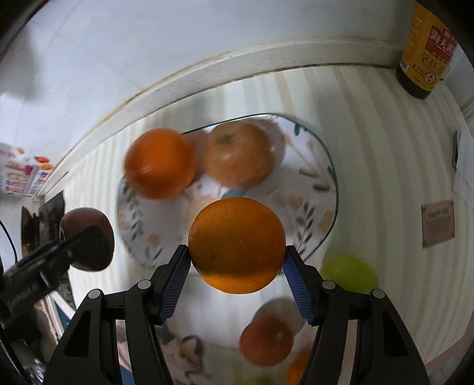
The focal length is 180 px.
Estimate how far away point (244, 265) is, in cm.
9.0
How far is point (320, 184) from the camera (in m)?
0.150
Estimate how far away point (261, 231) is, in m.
0.092
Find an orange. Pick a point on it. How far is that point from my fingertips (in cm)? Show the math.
Where the fingertips would meet: pixel (237, 251), depth ≈ 12.9 cm
Orange: pixel (237, 243), depth ≈ 9.0 cm
Forward = object depth − fingertip depth = 9.0 − 12.9 = -3.9 cm
Right of the fingertips ≈ 0.0 cm
Down from the fingertips ≈ -1.5 cm
Distance = √(forward² + right² + down²) = √((-3.9)² + 0.0² + (-1.5)²) = 4.2 cm
